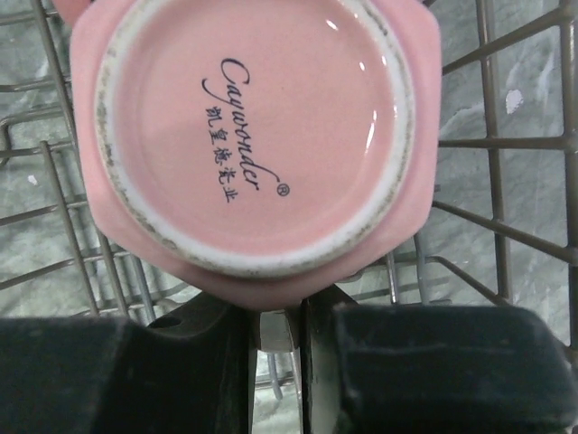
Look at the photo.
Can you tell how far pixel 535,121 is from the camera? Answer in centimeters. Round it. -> 17 centimeters
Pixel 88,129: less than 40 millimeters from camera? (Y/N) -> N
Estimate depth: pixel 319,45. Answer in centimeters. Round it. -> 7 centimeters
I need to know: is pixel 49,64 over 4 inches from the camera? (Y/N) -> Y
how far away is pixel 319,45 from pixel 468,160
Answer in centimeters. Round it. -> 13 centimeters
